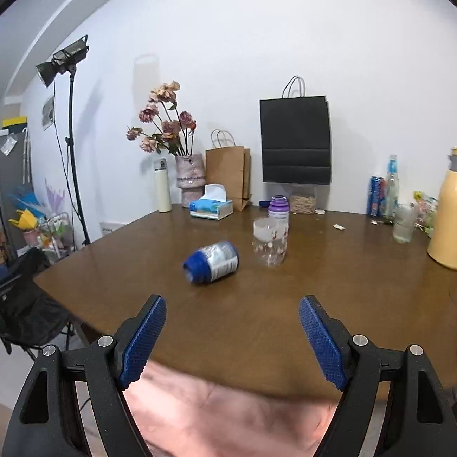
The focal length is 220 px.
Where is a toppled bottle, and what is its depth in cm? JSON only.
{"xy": [213, 262], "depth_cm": 38.5}
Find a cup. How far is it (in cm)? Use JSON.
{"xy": [270, 242], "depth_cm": 42.3}
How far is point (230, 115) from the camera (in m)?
0.84
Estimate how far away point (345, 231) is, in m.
0.62
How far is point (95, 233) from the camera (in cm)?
150.1
